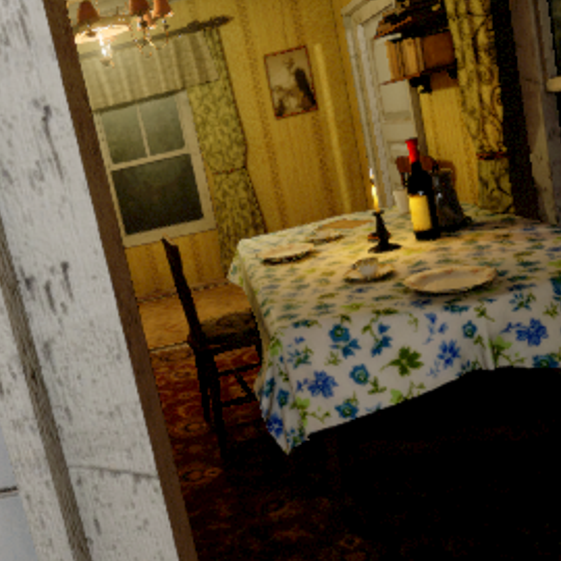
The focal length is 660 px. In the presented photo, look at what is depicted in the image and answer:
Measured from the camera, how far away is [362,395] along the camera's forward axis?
91.6 inches

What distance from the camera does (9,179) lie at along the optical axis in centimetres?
92

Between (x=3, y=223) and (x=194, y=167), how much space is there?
5.94 metres

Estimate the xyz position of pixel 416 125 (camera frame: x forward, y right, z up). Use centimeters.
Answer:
(487, 89, 108)

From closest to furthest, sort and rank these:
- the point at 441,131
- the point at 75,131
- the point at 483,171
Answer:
the point at 75,131, the point at 483,171, the point at 441,131

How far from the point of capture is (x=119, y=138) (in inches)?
263

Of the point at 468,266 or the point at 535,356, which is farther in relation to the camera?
the point at 468,266

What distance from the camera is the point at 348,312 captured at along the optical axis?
241cm

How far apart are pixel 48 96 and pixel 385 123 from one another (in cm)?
530

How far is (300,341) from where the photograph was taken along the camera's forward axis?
2.36 m

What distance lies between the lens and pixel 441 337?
2300 millimetres

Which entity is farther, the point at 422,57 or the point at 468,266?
the point at 422,57

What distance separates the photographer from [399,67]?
4281mm

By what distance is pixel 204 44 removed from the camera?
6.35m

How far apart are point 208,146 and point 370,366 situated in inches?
185

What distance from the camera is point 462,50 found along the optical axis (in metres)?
3.54

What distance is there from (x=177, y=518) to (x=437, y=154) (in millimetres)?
3970

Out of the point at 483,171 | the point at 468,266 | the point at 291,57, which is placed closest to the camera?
the point at 468,266

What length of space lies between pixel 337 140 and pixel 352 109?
1.08ft

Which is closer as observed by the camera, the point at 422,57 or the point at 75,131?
the point at 75,131

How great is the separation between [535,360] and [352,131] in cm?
487

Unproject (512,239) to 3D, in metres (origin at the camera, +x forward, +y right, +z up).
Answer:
(3.00, 0.91, 0.18)

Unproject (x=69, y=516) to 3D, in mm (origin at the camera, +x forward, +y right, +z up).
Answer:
(1017, -335, -371)
